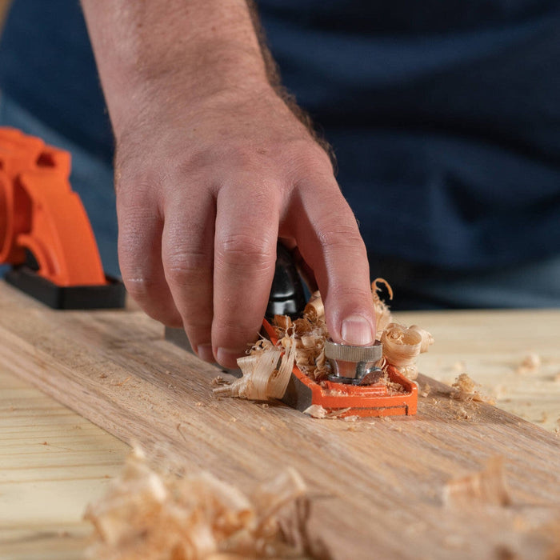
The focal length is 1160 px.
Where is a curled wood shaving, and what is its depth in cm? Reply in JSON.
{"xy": [262, 374], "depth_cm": 49.1}
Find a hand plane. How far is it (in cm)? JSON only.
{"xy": [343, 358], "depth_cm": 48.1}
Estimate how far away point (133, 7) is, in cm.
60.1
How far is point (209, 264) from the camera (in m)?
0.500
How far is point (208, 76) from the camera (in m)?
0.567
